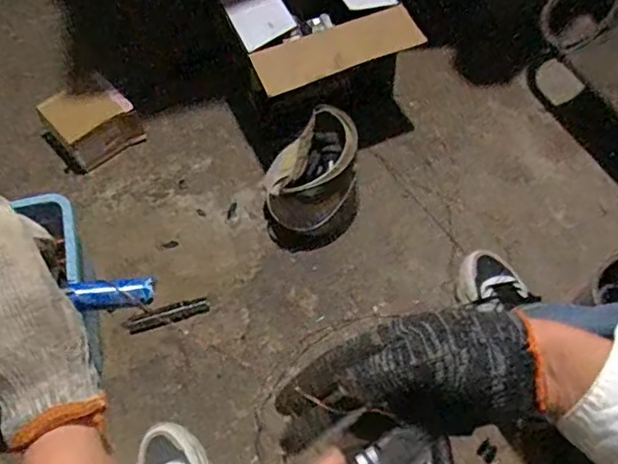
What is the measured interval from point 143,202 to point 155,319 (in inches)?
8.79

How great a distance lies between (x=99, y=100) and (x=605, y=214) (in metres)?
0.87

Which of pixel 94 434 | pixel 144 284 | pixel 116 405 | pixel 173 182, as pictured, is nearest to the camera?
pixel 94 434

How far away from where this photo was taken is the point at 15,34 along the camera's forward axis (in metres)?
1.25

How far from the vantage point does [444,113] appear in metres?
1.07

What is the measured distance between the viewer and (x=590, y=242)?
3.111 feet

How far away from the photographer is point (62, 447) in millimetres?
280

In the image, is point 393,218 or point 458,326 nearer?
point 458,326

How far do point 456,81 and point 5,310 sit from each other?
0.99 metres

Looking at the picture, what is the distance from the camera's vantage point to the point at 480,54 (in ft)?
3.62

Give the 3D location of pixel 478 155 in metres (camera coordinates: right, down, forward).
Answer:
(0.297, -0.134, 1.018)

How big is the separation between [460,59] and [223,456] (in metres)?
0.83

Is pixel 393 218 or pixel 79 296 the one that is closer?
pixel 79 296

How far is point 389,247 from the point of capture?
3.084ft

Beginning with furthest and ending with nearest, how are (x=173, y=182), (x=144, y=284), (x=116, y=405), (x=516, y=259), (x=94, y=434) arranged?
(x=173, y=182) → (x=516, y=259) → (x=116, y=405) → (x=144, y=284) → (x=94, y=434)

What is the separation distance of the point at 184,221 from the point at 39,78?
1.723 ft

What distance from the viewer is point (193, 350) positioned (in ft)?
2.87

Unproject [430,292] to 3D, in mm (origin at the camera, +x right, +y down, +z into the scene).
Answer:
(186, 92, 888)

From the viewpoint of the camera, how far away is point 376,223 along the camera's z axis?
3.162 ft

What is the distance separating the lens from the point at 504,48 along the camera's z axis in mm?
1074

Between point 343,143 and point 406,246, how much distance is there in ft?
0.64

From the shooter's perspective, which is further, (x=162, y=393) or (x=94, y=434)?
(x=162, y=393)

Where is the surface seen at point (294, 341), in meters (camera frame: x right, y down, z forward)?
(-0.022, 0.164, 0.876)
